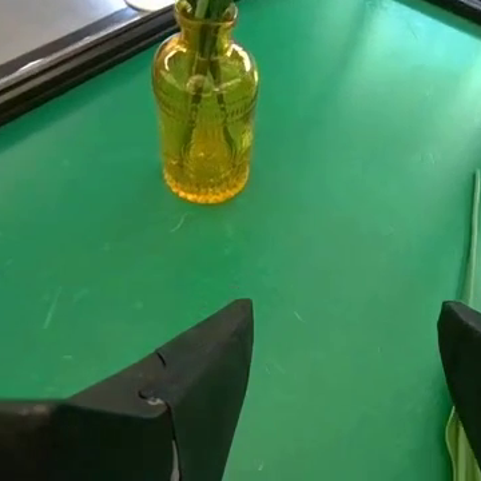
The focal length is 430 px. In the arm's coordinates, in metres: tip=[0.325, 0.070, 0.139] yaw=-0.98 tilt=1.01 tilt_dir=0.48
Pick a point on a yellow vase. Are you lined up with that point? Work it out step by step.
Yellow vase: at (207, 120)
Going straight down, the gripper lands at: (265, 454)
Gap right in the picture ≈ -0.053 m
Gap up in the picture ≈ 0.168 m
Picture right, in the arm's axes = (cos(yaw), sin(yaw)) = (cos(-0.98), sin(-0.98)) = (0.557, -0.830)
Picture up, in the arm's axes = (-sin(yaw), cos(yaw)) = (0.830, 0.557)
Move = gap right · picture right + gap up · picture up = -0.053 · (0.557, -0.830) + 0.168 · (0.830, 0.557) = (0.110, 0.138) m
New position = tip + move = (0.325, 0.070) + (0.110, 0.138) = (0.435, 0.208) m
Length of the move = √(0.110² + 0.138²) = 0.176 m
Lined up (within 0.02 m)? 0.176 ≥ 0.02, so no
